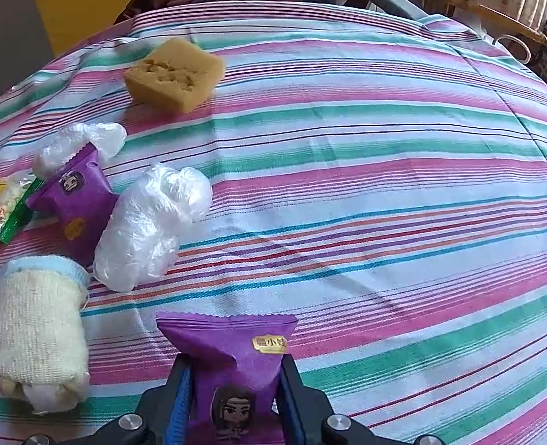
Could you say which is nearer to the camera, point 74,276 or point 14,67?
point 74,276

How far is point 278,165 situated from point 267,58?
0.480ft

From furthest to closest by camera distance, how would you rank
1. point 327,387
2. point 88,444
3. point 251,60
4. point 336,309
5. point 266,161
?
point 251,60
point 266,161
point 336,309
point 327,387
point 88,444

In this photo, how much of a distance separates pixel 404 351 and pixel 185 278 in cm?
12.0

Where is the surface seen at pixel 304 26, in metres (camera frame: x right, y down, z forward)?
(0.043, -0.237, 0.321)

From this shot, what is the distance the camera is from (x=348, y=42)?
1.004 ft

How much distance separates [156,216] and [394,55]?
0.311 metres

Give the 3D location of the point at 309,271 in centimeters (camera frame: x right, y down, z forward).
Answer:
(1.9, 2.5, 16.2)

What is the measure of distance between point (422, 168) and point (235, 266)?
0.489 ft

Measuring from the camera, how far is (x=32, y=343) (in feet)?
0.315

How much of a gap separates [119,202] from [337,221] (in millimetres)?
120

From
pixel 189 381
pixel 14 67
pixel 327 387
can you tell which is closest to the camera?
pixel 189 381

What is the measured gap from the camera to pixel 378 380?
130 millimetres

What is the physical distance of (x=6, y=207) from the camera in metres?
0.160

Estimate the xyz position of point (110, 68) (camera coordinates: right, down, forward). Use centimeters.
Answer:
(-16.0, -17.0, 26.6)

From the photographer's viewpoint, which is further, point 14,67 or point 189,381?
point 14,67

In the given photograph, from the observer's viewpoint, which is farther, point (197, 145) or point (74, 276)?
point (197, 145)

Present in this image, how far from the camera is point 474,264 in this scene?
0.545ft

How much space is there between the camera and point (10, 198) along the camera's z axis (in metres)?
0.164

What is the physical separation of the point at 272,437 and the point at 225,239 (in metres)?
0.107

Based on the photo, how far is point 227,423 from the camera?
0.301 feet

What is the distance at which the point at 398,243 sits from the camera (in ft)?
0.567

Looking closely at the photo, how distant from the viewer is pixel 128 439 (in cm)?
5.9
